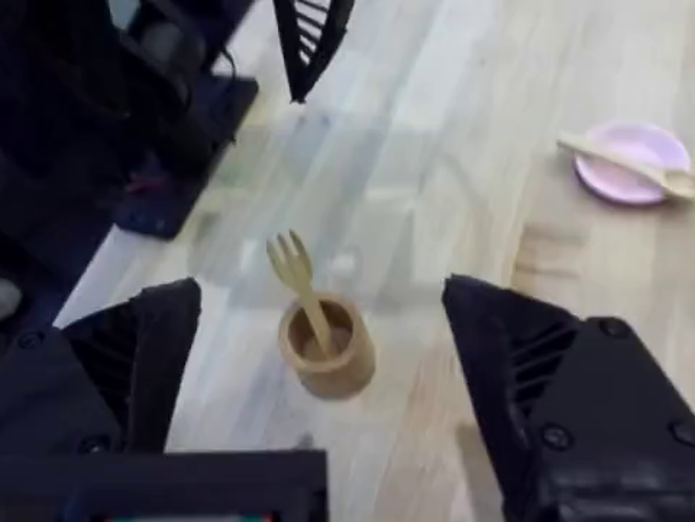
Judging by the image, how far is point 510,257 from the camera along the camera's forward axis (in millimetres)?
410

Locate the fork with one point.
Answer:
(301, 293)

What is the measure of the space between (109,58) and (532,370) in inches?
10.09

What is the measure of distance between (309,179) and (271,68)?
0.156 m

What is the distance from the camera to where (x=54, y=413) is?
12.6 centimetres

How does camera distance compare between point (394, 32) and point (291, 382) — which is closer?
point (291, 382)

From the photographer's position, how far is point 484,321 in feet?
0.593

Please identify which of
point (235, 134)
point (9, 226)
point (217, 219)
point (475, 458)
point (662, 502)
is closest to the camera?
point (662, 502)

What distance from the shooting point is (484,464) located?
34.8 centimetres

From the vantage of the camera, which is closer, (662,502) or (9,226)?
(662,502)

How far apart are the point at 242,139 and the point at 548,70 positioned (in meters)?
0.292

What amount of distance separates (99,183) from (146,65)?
4.096 feet

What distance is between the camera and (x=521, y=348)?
0.170 metres

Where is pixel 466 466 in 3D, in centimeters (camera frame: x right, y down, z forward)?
(7.7, 13.2, 34.9)

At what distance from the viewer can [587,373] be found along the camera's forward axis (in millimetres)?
155

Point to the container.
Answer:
[326, 347]

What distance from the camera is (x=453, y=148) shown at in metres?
0.467

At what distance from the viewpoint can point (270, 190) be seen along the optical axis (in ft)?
1.575

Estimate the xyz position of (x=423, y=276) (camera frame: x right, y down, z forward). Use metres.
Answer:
(0.058, 0.012, 0.415)
